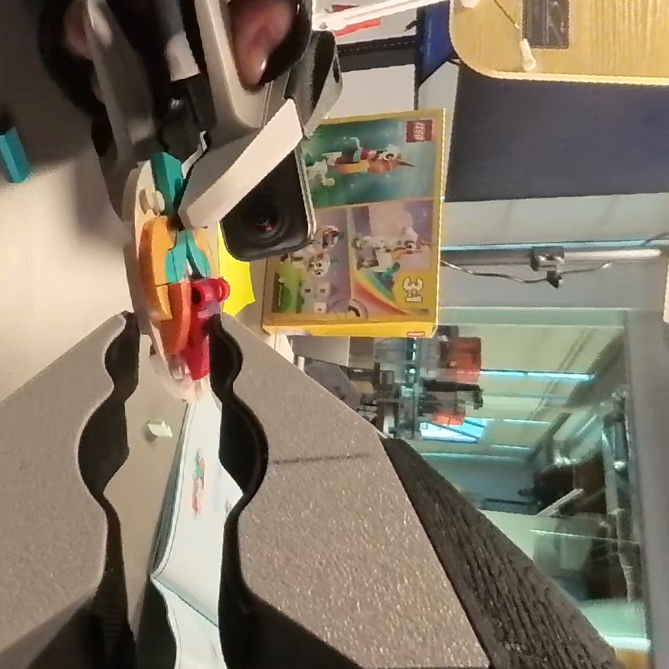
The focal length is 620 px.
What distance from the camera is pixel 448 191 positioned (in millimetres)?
2527

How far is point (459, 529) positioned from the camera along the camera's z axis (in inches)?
3.36

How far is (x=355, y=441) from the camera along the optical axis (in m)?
0.097

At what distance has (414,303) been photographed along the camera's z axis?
53.6 cm

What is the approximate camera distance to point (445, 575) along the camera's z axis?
0.255 feet
